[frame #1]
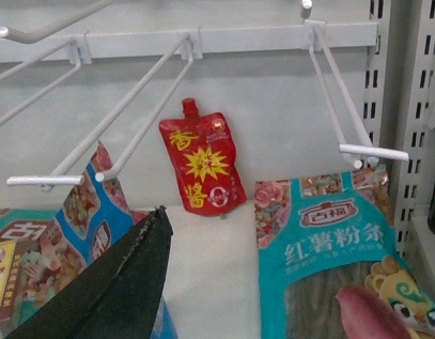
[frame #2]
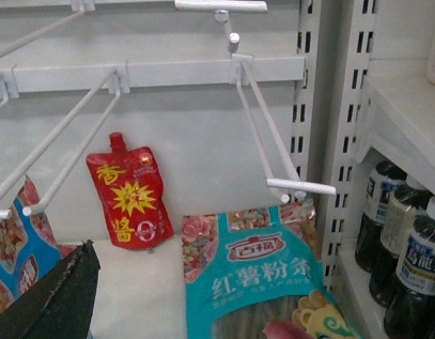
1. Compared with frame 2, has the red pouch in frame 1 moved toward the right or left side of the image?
right
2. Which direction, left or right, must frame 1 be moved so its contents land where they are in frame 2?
left
